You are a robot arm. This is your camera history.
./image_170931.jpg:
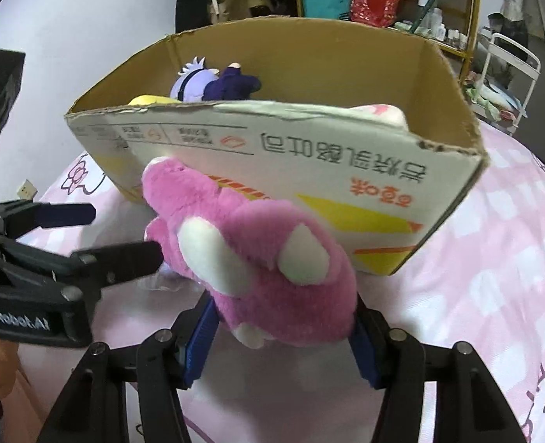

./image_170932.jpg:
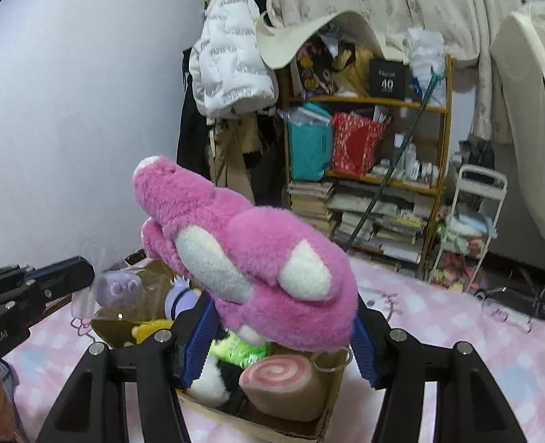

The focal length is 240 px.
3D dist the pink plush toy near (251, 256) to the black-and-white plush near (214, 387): 18.5 cm
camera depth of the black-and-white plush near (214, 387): 18.2 cm
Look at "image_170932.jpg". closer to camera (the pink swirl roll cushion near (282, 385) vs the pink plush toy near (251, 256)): the pink plush toy
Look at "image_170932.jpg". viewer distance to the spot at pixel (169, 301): 27.9 cm
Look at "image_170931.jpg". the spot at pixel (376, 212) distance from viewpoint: 9.2 cm
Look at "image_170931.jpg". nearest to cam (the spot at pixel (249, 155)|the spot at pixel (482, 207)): the spot at pixel (249, 155)
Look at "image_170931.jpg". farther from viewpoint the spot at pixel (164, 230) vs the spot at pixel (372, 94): the spot at pixel (372, 94)
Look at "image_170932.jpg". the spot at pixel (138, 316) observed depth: 25.3 cm
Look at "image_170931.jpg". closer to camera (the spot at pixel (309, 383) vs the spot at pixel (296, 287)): the spot at pixel (296, 287)
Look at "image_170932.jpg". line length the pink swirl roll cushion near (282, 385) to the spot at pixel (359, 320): 13.8 cm
